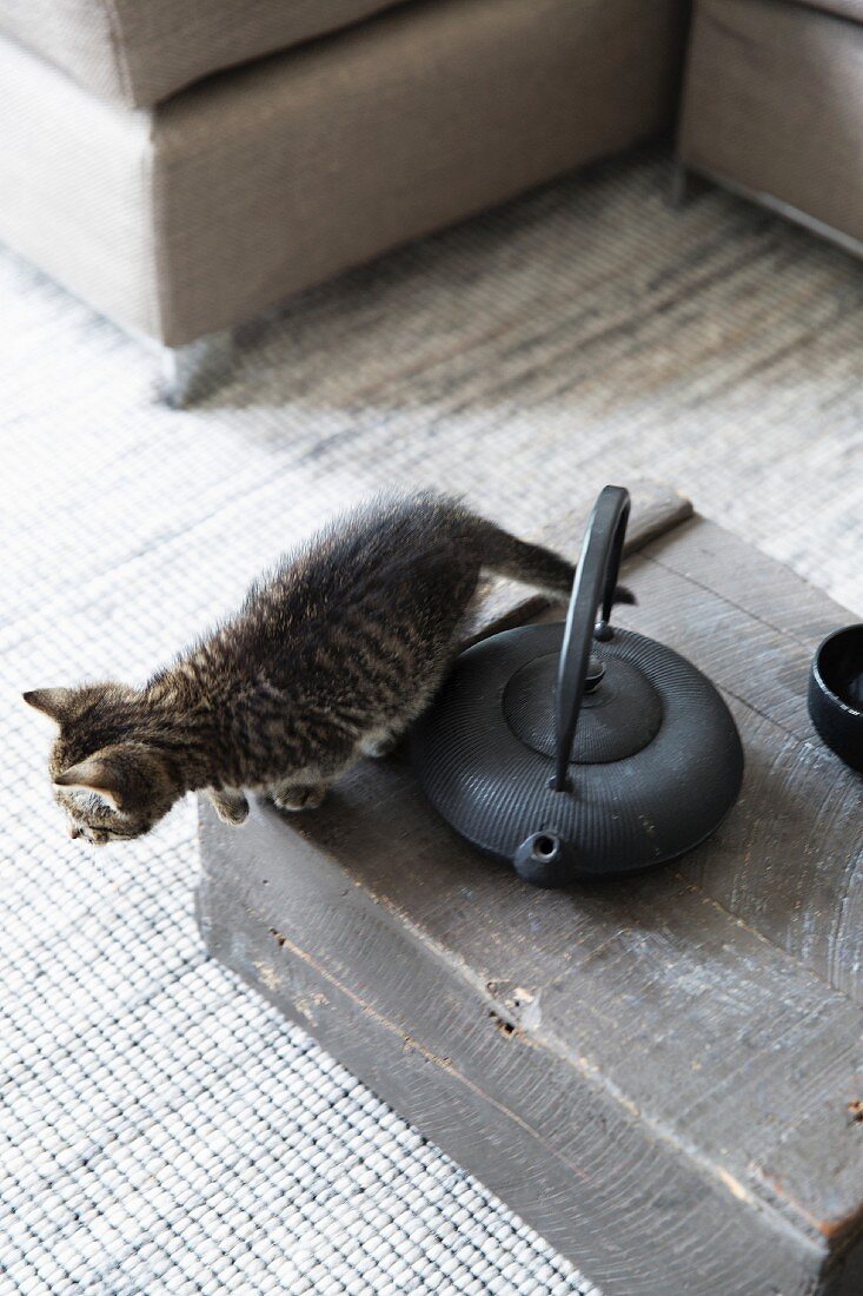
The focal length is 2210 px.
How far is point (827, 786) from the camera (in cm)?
120.8
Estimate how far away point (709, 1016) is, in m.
1.103
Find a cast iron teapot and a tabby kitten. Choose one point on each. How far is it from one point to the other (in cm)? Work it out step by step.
Cast iron teapot: at (579, 739), depth: about 115.2 cm
Tabby kitten: at (287, 673), depth: about 118.5 cm
Gap across the image: about 15.8 cm
Depth gap = 118.5 - 115.2 = 3.3 cm
Distance = sqrt(gap across the image^2 + depth gap^2) = sqrt(15.8^2 + 3.3^2) = 16.1 cm
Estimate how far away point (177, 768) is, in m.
1.185
